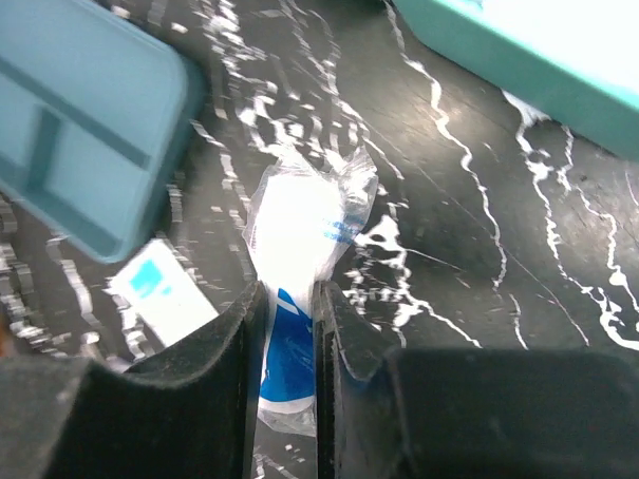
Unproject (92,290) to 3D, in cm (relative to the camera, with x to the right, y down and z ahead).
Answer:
(-19.0, 4.3, 34.2)

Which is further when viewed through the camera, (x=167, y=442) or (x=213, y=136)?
(x=213, y=136)

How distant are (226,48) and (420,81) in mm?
122

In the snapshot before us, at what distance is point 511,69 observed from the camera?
0.476 feet

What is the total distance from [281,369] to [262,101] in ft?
0.575

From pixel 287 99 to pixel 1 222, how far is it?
0.294 m

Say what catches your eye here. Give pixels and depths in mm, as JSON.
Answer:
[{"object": "blue-and-white wrapped pack", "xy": [307, 217], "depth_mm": 136}]

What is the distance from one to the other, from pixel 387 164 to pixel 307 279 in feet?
0.410

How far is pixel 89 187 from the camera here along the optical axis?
315 mm

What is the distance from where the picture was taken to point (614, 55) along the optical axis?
0.633ft

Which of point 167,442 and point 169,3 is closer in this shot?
point 167,442

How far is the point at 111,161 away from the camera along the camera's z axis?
303mm

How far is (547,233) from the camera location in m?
0.220

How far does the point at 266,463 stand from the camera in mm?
320

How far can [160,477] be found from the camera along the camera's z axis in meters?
0.045

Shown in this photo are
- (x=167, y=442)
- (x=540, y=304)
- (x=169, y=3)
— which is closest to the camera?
(x=167, y=442)

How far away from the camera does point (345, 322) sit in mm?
100

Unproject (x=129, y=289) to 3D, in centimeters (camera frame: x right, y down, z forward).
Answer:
(-15.1, 4.0, 32.6)
